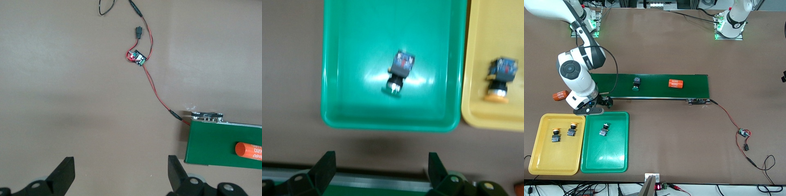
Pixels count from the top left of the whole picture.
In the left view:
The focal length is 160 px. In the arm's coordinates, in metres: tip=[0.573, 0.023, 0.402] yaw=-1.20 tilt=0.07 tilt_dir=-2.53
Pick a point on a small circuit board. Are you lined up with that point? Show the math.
Small circuit board: pixel (138, 57)
Going straight down, the gripper lands at: (127, 100)
Error right in the image ≈ 0.039 m
Error up in the image ≈ 0.148 m
Image right, in the arm's axes = (cos(yaw), sin(yaw)) = (cos(-1.20), sin(-1.20)) = (0.362, -0.932)
Image up, in the arm's axes = (-sin(yaw), cos(yaw)) = (0.932, 0.362)
Move = error right · image right + error up · image up = 0.039 · (0.362, -0.932) + 0.148 · (0.932, 0.362) = (0.152, 0.017) m
Goal = tip + move = (0.573, 0.023) + (0.152, 0.017) = (0.725, 0.040) m
Distance to move = √(0.152² + 0.017²) = 0.153 m
Lined up (within 0.02 m)? 0.153 ≥ 0.02, so no
